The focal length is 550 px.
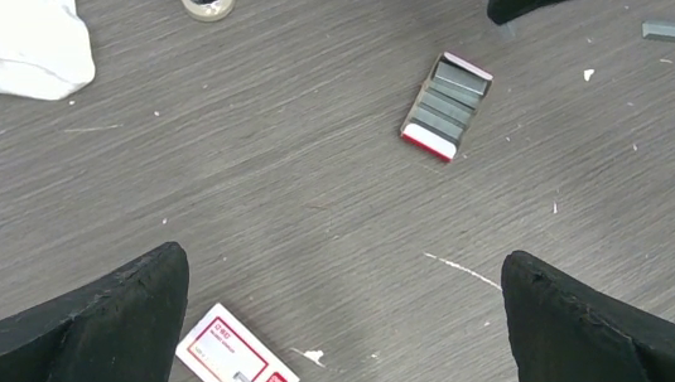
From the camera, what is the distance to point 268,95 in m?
0.372

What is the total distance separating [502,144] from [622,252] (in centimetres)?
11.0

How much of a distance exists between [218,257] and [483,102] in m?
0.210

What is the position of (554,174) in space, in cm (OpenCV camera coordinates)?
(15.1, -1.1, 37.5)

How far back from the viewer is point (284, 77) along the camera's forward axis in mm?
375

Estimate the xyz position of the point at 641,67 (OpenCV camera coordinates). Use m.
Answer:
(0.227, -0.092, 0.398)

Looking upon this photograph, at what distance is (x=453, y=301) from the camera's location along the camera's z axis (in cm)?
35.2

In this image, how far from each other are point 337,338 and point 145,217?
0.144 metres

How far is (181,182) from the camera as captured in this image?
1.165 ft

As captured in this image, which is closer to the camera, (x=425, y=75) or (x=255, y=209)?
(x=255, y=209)

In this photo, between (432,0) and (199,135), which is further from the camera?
(432,0)

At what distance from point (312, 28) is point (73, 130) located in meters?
0.173

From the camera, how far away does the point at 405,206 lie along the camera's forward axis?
0.363 meters

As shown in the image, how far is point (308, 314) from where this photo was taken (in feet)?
1.127

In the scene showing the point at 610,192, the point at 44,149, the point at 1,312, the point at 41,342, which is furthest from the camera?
the point at 610,192

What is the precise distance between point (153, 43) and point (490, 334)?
29.7 centimetres

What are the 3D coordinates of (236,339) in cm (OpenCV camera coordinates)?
(-6.0, 8.9, 32.5)

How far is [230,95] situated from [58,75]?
109 mm

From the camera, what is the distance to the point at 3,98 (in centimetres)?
35.8

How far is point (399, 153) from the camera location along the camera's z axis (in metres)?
0.370

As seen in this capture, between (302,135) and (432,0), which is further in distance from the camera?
(432,0)

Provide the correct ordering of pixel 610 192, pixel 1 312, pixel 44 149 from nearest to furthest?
pixel 1 312 < pixel 44 149 < pixel 610 192

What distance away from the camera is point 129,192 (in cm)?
35.1
